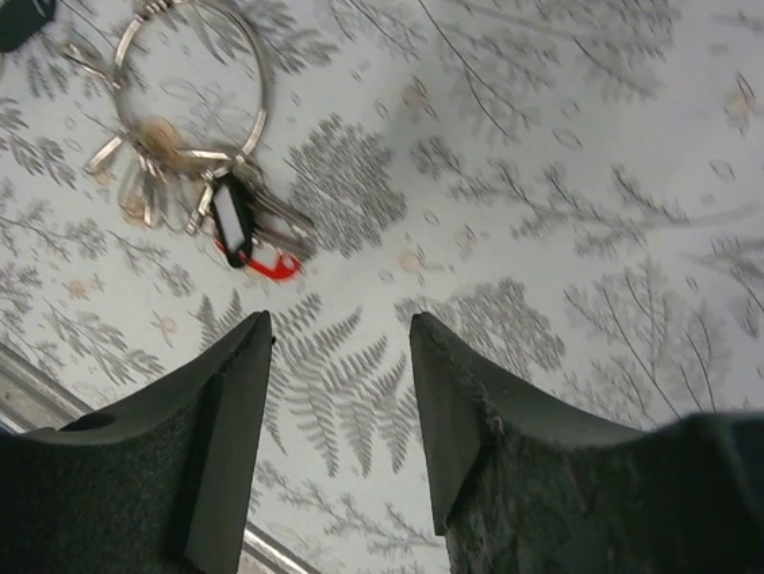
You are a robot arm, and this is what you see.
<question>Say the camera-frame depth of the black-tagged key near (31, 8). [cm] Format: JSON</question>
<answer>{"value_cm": 26.5}</answer>
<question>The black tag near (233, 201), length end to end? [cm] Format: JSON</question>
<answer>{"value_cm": 4.4}</answer>
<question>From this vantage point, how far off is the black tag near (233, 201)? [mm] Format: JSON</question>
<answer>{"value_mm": 249}</answer>
